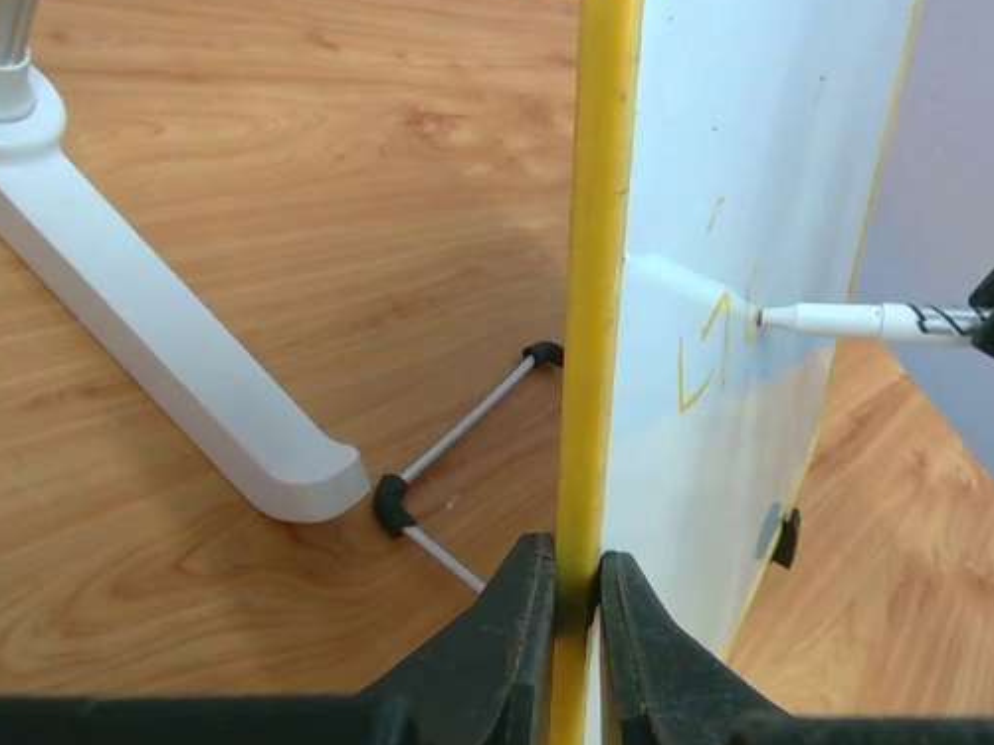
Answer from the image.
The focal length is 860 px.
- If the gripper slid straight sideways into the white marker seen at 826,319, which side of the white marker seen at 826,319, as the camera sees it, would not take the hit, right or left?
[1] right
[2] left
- [1] right
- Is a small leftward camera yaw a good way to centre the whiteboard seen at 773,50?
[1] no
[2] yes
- [1] no
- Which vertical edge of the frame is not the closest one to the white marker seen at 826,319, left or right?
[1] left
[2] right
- [1] left
